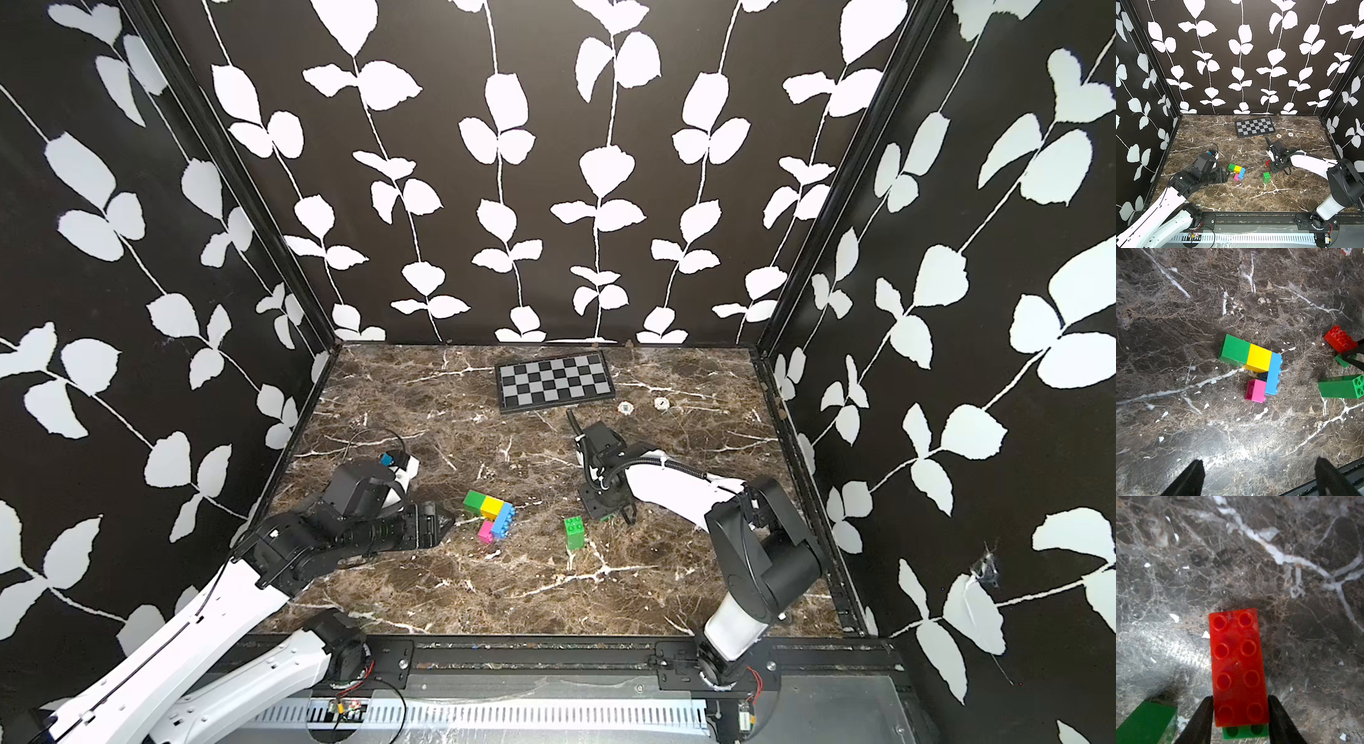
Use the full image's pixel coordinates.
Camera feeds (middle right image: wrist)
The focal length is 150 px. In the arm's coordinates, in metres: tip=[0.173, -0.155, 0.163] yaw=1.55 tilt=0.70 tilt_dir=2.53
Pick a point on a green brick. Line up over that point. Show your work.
Green brick: pixel (1234, 349)
Going straight down, the gripper lands at: (1215, 424)
Gap right in the picture: about 0.020 m
Gap up in the picture: about 0.102 m
Picture right, in the arm's axes = (cos(yaw), sin(yaw)) = (cos(1.55), sin(1.55)) = (0.021, 1.000)
Picture up, in the arm's axes = (-sin(yaw), cos(yaw)) = (-1.000, 0.021)
Move = gap right * picture right + gap up * picture up = 0.020 * (0.021, 1.000) + 0.102 * (-1.000, 0.021) = (-0.102, 0.022) m
Target = tip + move = (0.173, -0.155) + (-0.102, 0.022) = (0.071, -0.133) m
Length of the move = sqrt((-0.102)^2 + 0.022^2) = 0.104 m
Lined up to begin with (within 0.02 m)? 0.104 >= 0.02, so no
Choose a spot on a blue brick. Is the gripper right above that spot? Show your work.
Blue brick: pixel (1274, 373)
Going straight down, the gripper lands at: (1215, 424)
Gap right in the picture: about 0.085 m
Gap up in the picture: about 0.074 m
Picture right, in the arm's axes = (cos(yaw), sin(yaw)) = (cos(1.55), sin(1.55)) = (0.021, 1.000)
Picture up, in the arm's axes = (-sin(yaw), cos(yaw)) = (-1.000, 0.021)
Move = gap right * picture right + gap up * picture up = 0.085 * (0.021, 1.000) + 0.074 * (-1.000, 0.021) = (-0.072, 0.087) m
Target = tip + move = (0.173, -0.155) + (-0.072, 0.087) = (0.101, -0.068) m
Length of the move = sqrt((-0.072)^2 + 0.087^2) = 0.113 m
Lined up (within 0.02 m)? 0.113 >= 0.02, so no
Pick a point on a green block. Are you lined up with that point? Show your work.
Green block: pixel (1342, 386)
Going straight down, the gripper lands at: (1215, 424)
Gap right in the picture: about 0.211 m
Gap up in the picture: about 0.055 m
Picture right, in the arm's axes = (cos(yaw), sin(yaw)) = (cos(1.55), sin(1.55)) = (0.021, 1.000)
Picture up, in the arm's axes = (-sin(yaw), cos(yaw)) = (-1.000, 0.021)
Move = gap right * picture right + gap up * picture up = 0.211 * (0.021, 1.000) + 0.055 * (-1.000, 0.021) = (-0.051, 0.212) m
Target = tip + move = (0.173, -0.155) + (-0.051, 0.212) = (0.122, 0.057) m
Length of the move = sqrt((-0.051)^2 + 0.212^2) = 0.218 m
Lined up (within 0.02 m)? 0.218 >= 0.02, so no
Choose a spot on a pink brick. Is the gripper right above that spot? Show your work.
Pink brick: pixel (1257, 390)
Going straight down, the gripper lands at: (1215, 424)
Gap right in the picture: about 0.056 m
Gap up in the picture: about 0.048 m
Picture right, in the arm's axes = (cos(yaw), sin(yaw)) = (cos(1.55), sin(1.55)) = (0.021, 1.000)
Picture up, in the arm's axes = (-sin(yaw), cos(yaw)) = (-1.000, 0.021)
Move = gap right * picture right + gap up * picture up = 0.056 * (0.021, 1.000) + 0.048 * (-1.000, 0.021) = (-0.047, 0.057) m
Target = tip + move = (0.173, -0.155) + (-0.047, 0.057) = (0.126, -0.098) m
Length of the move = sqrt((-0.047)^2 + 0.057^2) = 0.074 m
Lined up (within 0.02 m)? 0.074 >= 0.02, so no
